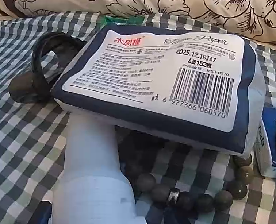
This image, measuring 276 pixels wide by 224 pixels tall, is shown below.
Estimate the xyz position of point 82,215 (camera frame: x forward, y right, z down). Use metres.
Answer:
(0.086, -0.023, 0.043)

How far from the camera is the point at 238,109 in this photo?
10.2cm

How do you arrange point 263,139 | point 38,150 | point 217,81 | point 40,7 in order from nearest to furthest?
point 217,81, point 263,139, point 38,150, point 40,7

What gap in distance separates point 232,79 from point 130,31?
0.087m

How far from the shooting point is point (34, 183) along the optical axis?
134 millimetres

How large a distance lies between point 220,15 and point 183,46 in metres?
0.145

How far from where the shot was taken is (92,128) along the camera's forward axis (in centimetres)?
12.8

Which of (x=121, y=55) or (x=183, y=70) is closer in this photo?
(x=183, y=70)

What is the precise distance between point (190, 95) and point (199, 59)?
0.026m

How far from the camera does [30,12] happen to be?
1.085ft

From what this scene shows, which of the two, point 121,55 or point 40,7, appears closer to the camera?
point 121,55

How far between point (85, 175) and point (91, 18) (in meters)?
0.248

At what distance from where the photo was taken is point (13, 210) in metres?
0.120

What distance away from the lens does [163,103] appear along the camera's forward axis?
0.111 meters

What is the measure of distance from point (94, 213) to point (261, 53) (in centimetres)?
23.0

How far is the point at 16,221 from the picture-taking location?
0.376 feet

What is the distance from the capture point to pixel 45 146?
0.158 metres

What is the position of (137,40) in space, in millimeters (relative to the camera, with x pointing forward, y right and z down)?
(154, 1, -51)

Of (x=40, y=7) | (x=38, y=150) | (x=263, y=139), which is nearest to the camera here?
(x=263, y=139)

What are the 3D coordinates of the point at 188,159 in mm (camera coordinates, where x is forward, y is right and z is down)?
(143, 33, 30)

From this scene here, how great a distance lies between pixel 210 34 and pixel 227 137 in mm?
71

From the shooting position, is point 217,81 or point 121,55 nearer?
point 217,81

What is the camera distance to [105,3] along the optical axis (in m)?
0.270
